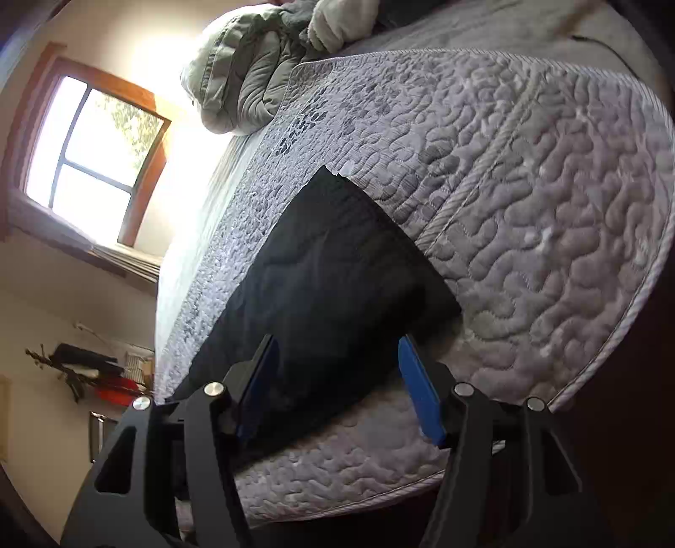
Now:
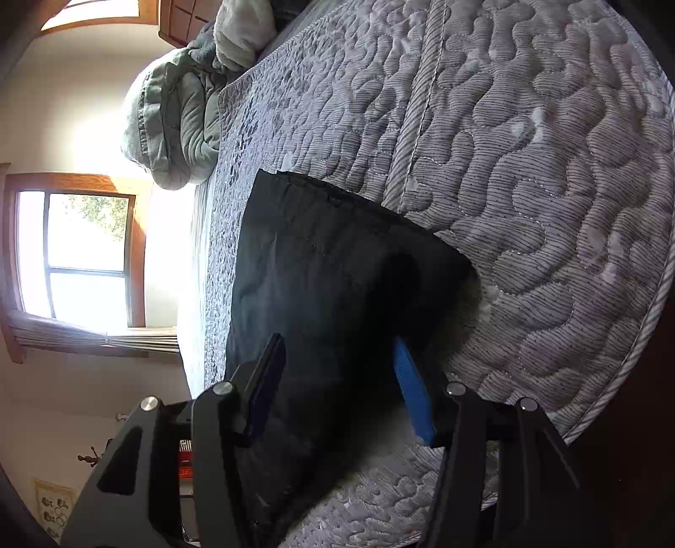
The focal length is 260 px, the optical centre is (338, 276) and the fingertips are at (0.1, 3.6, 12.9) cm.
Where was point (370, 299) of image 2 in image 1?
[391, 309]
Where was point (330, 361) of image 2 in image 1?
[341, 342]
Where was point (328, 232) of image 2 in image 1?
[375, 250]
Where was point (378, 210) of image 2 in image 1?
[411, 246]
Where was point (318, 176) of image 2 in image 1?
[373, 196]
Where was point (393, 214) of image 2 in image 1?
[420, 254]
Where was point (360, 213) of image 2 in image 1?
[400, 245]
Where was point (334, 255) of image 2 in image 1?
[374, 269]
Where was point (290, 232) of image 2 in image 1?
[341, 235]
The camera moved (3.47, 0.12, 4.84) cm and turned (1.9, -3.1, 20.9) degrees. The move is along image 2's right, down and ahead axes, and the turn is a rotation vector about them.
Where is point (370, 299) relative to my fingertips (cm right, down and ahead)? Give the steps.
Same point in image 1: (391, 309)
Lens distortion: small
With the camera's turn undone = (391, 309) rotated by (-1.9, 3.1, -20.9) degrees = (416, 294)
Parallax in x = 416 − 370 = 46 px
Pixels from centre = 416 − 338 = 78 px
Depth = (focal length × move right − pixels from centre × move ahead) / parallax = (260 × 3.47 − 78 × 4.84) / 46 = (902.2 − 377.52) / 46 = 524.68 / 46 = 11.4 cm
Right of the camera = (x − centre x) × depth / focal length = (370 − 338) × 11.4 / 260 = 1.4 cm
Down from the camera = (y − centre y) × depth / focal length = (299 − 276) × 11.4 / 260 = 1.0 cm
From the fingertips = (right, down, depth) − fingertips = (1.4, 1.0, 11.4) − (0.1, 3.6, 12.9) = (1.3, -2.6, -1.5) cm
Between the fingers? no
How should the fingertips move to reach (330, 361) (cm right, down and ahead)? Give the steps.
Same point in image 1: (341, 342)
Lens distortion: small
With the camera's turn undone = (341, 342) rotated by (-1.9, 3.1, -20.9) degrees = (380, 343)
Parallax in x = 380 − 330 = 50 px
Pixels from centre = 380 − 338 = 42 px
Depth = (focal length × move right − pixels from centre × move ahead) / parallax = (260 × 3.47 − 42 × 4.84) / 50 = (902.2 − 203.28) / 50 = 698.92 / 50 = 14.0 cm
Right of the camera ≈ -0.5 cm
Down from the camera ≈ 4.8 cm
From the fingertips = (right, down, depth) − fingertips = (-0.5, 4.8, 14.0) − (0.1, 3.6, 12.9) = (-0.6, 1.2, 1.1) cm
Between the fingers? maybe
